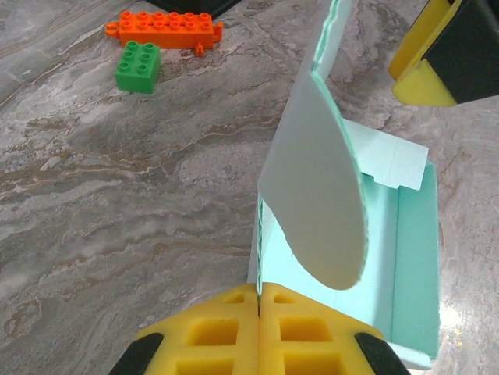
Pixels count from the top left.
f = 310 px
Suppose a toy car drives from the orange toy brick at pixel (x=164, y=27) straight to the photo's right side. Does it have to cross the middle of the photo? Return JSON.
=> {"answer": "yes"}
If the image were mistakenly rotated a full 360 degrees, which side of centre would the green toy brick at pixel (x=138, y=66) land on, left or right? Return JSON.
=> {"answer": "left"}
